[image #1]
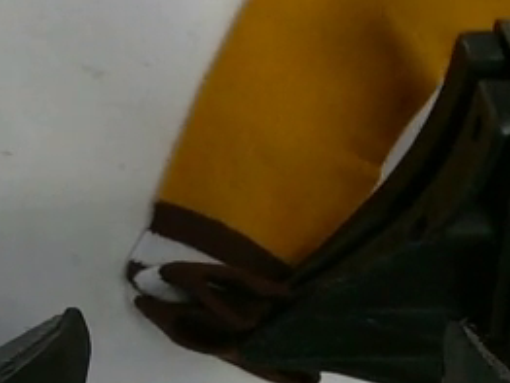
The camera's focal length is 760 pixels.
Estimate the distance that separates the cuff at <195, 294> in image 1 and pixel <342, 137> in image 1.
My estimate is 89 mm.
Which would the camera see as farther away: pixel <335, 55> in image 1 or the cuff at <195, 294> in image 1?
The farther one is pixel <335, 55> in image 1.
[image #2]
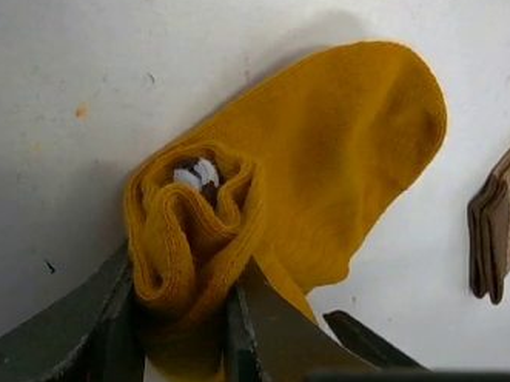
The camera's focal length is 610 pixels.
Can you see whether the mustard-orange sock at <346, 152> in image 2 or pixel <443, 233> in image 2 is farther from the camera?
That would be pixel <443, 233> in image 2.
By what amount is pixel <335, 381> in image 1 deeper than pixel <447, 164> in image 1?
Pixel <335, 381> in image 1 is 86 mm farther back.
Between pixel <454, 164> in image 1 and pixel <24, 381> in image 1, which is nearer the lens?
Pixel <24, 381> in image 1, by the look of it.
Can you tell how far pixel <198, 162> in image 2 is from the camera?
Somewhere near 156 mm.
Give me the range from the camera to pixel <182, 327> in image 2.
Somewhere near 127 mm.
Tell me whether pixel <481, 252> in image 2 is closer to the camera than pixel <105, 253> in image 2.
no
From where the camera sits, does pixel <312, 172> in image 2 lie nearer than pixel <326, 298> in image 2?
yes
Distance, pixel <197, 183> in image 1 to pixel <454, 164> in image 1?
That's roughly 84 mm.
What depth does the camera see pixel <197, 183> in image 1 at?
It's 246 mm away.
